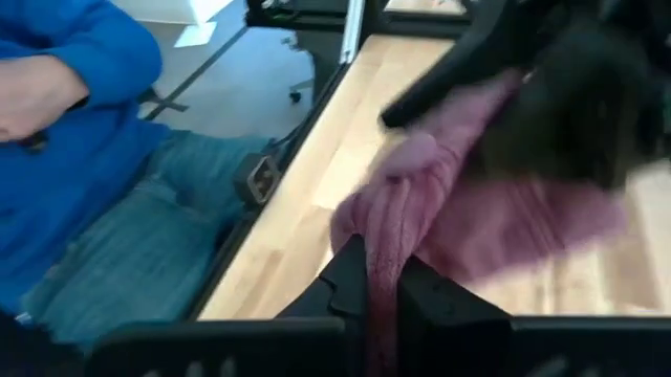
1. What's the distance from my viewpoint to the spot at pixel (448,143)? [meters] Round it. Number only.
0.12
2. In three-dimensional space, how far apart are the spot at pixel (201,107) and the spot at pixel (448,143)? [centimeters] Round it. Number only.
214
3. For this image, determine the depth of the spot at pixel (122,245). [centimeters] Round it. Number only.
50
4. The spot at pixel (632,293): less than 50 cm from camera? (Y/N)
Y
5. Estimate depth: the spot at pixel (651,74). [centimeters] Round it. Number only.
10
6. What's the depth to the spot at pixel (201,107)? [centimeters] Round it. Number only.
202
